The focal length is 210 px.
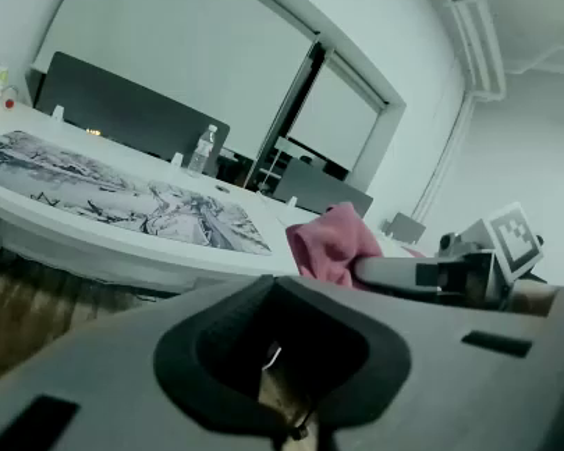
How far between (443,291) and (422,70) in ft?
6.587

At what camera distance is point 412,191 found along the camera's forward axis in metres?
1.999

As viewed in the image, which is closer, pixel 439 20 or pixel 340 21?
pixel 340 21

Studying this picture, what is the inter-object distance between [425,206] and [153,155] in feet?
8.604

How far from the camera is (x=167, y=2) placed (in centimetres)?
53.2

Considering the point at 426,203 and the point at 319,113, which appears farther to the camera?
the point at 426,203

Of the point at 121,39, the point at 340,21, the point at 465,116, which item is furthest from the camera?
the point at 465,116

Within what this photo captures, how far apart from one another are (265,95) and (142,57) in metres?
0.655

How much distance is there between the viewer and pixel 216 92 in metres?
0.879

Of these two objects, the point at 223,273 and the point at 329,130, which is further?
the point at 329,130

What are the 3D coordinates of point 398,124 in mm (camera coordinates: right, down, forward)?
(931, -749, 1393)

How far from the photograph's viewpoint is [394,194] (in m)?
1.810

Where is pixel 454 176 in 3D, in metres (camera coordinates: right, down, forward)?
(2.049, -0.482, 2.051)

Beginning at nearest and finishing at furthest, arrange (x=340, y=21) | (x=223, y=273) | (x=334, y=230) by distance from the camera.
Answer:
(x=334, y=230), (x=223, y=273), (x=340, y=21)

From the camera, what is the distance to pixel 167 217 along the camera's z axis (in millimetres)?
471

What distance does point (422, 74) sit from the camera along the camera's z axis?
1285mm

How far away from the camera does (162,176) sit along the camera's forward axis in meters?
0.658

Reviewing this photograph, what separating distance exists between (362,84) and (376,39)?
347mm

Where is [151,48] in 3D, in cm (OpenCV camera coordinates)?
(-60.3, -77.0, 63.0)

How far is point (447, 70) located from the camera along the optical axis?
4.699ft

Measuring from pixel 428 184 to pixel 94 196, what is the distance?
2792 mm

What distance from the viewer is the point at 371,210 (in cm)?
172.2

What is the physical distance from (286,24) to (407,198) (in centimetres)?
192.2
